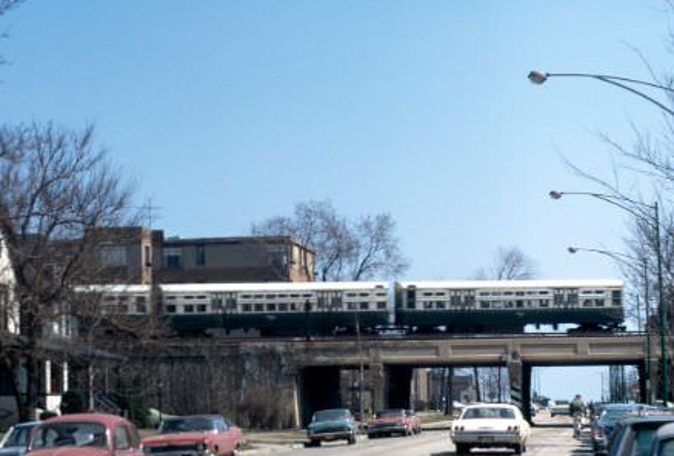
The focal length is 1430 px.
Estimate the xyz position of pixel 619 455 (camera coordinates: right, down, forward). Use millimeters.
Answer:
(2617, 2111, 13539)

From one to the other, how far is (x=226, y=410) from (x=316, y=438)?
10555 millimetres

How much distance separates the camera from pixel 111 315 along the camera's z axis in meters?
45.1

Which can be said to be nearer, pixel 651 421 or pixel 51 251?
pixel 651 421

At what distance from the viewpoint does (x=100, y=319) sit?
43897 mm

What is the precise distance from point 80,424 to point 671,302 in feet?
103

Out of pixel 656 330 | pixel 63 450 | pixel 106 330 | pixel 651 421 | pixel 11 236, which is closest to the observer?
pixel 651 421

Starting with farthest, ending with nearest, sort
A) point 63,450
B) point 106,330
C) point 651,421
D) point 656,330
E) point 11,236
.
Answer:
point 656,330 → point 106,330 → point 11,236 → point 63,450 → point 651,421

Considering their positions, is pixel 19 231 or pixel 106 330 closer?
pixel 19 231

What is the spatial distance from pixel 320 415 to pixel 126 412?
8.68 m

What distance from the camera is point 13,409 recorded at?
198ft

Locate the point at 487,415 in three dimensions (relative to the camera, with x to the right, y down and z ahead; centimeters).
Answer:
(444, 555, 4296)

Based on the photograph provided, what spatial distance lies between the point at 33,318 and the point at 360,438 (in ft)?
107

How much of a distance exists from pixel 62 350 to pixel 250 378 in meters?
27.0

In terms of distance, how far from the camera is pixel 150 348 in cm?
6232

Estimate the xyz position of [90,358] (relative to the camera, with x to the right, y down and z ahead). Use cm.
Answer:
(-835, 441, 4799)

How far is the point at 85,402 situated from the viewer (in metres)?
53.7

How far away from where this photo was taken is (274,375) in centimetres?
7366

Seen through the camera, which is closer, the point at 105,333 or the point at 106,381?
the point at 105,333

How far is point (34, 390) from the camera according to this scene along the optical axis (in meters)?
39.3

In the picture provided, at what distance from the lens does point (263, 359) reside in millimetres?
72186

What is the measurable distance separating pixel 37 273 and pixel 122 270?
7.30 metres

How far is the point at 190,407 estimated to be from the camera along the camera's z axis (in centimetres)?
6370
